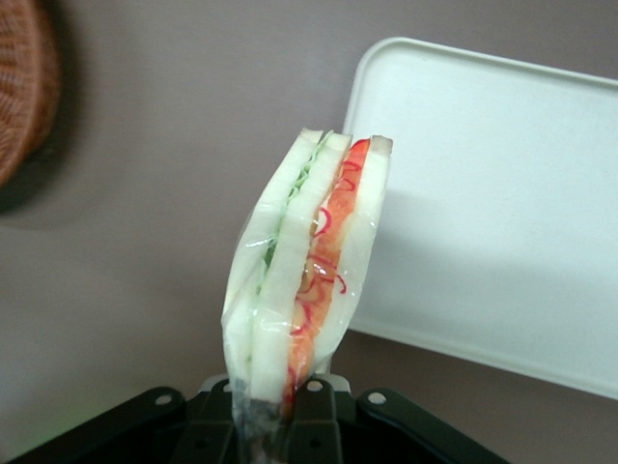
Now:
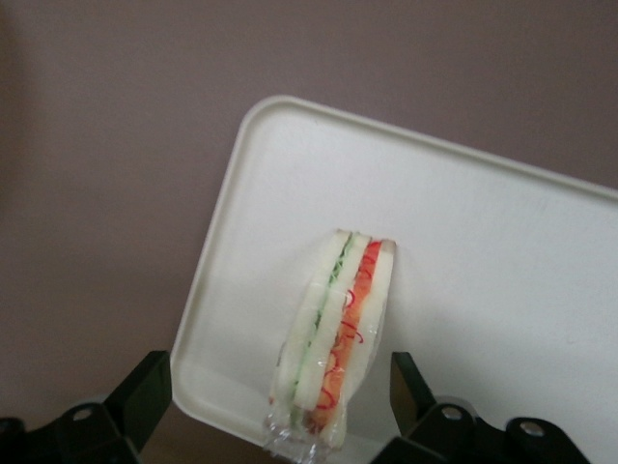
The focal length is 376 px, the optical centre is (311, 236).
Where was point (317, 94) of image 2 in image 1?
[424, 31]
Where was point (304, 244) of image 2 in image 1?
[418, 171]
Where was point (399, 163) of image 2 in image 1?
[502, 91]
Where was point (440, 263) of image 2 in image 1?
[539, 176]
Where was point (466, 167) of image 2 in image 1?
[564, 89]
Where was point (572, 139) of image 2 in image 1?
out of view
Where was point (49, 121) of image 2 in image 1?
[164, 79]
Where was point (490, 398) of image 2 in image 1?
[577, 282]
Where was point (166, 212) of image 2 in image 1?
hidden
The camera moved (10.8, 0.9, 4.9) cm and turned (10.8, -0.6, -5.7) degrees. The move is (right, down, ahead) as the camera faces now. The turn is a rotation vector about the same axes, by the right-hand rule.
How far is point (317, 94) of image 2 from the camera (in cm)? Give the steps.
Match in image 1: (424, 31)
Lens distortion: small
Corrected for the turn = (424, 31) rotated by (-10.8, 0.6, 5.7) degrees = (435, 126)
Parallax in x = 435 - 317 = 118 px
Pixels from centre = 435 - 311 = 124 px
Depth = (focal length * move right - pixels from centre * move ahead) / parallax = (376 * 10.8 - 124 * 4.9) / 118 = (4060.8 - 607.6) / 118 = 3453.2 / 118 = 29.3 cm
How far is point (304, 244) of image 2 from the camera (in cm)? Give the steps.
Match in image 1: (418, 171)
Lens distortion: small
Corrected for the turn = (418, 171) rotated by (-10.8, 0.6, 5.7) degrees = (423, 253)
Parallax in x = 423 - 304 = 119 px
Pixels from centre = 423 - 311 = 112 px
Depth = (focal length * move right - pixels from centre * move ahead) / parallax = (376 * 10.8 - 112 * 4.9) / 119 = (4060.8 - 548.8) / 119 = 3512 / 119 = 29.5 cm
